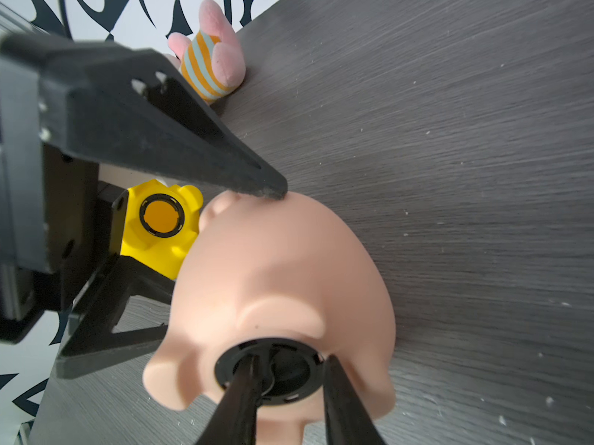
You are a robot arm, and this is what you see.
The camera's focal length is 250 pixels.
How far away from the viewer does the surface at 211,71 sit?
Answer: Close to 32.8 centimetres.
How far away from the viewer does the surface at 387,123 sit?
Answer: Close to 20.2 centimetres.
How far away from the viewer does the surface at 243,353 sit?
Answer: Close to 8.6 centimetres.
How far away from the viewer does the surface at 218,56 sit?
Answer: Close to 31.8 centimetres.
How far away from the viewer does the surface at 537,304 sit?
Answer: Close to 12.1 centimetres.
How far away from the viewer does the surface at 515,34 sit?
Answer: Close to 16.4 centimetres.
